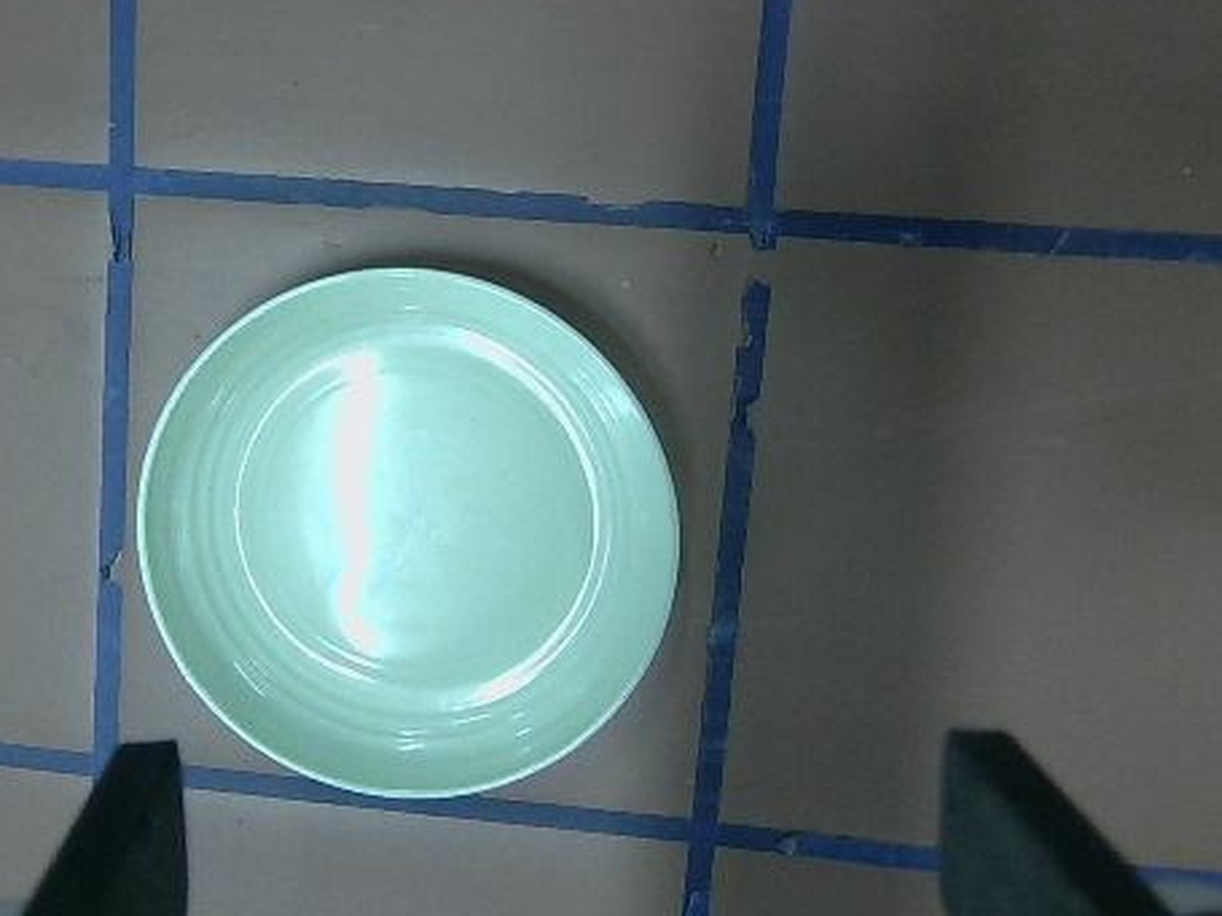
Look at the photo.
1. Could a parallel gripper set to 90 millimeters close around the green plate?
no
